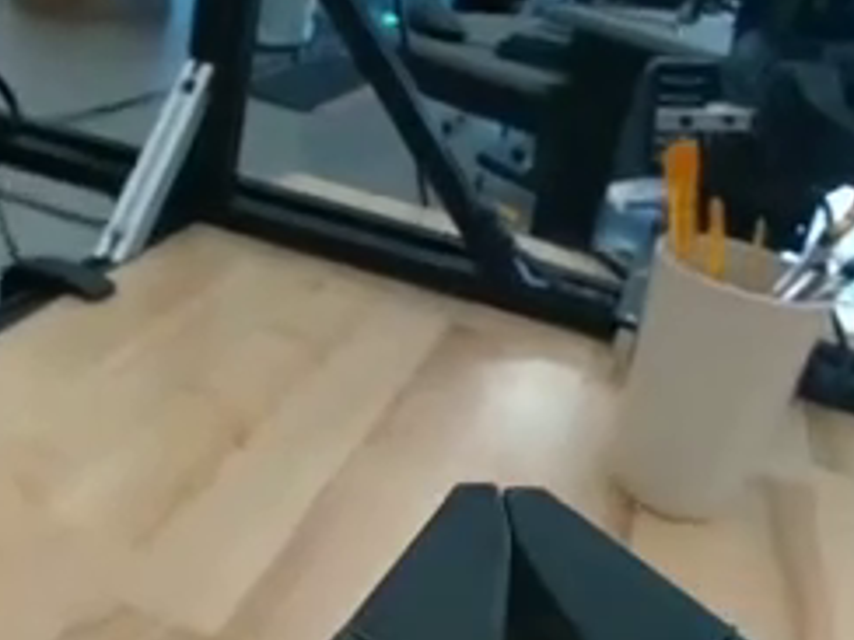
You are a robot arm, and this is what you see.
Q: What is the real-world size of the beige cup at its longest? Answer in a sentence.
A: Along its longest axis, the beige cup measures 0.135 m.
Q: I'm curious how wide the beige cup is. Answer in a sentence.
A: The breadth of the beige cup is about 0.073 m.
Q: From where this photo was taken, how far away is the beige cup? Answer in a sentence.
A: Measured from the camera, the beige cup is 0.500 m away.
